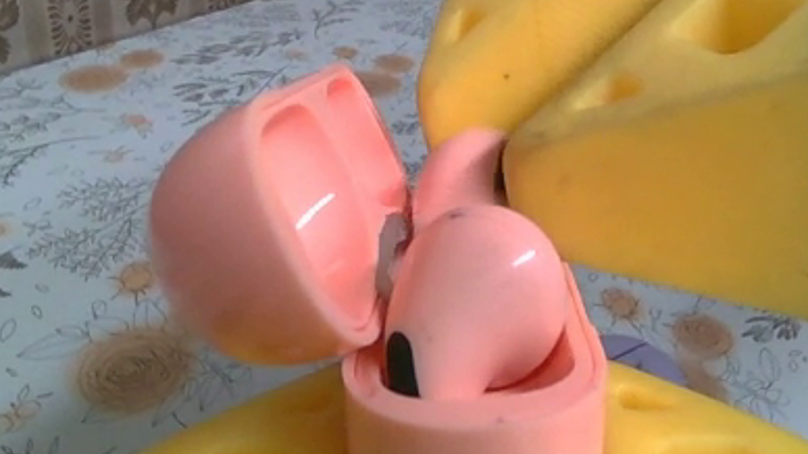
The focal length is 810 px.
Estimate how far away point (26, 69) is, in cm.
52.8
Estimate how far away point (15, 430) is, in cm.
28.4
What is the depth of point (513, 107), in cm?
11.1
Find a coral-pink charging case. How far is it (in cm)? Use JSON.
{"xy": [273, 205], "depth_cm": 5.5}
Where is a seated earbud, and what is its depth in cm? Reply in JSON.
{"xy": [477, 309], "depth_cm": 6.3}
